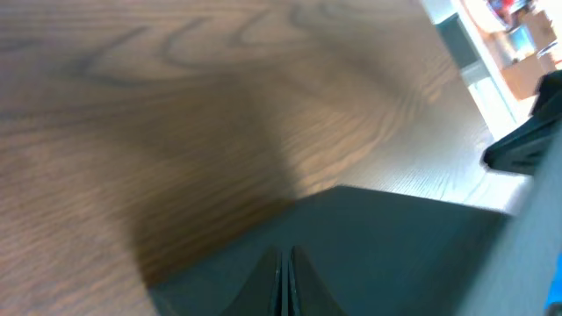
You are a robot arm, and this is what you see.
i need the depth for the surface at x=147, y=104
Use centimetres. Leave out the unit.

31.0

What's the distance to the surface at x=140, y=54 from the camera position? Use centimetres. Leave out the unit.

32.3

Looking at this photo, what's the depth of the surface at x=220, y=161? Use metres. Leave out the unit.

0.338

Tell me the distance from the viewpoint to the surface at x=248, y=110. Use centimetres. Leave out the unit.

38.3

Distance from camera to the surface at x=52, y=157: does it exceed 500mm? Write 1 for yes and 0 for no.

0

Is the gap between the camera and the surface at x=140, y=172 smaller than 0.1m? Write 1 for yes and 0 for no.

0

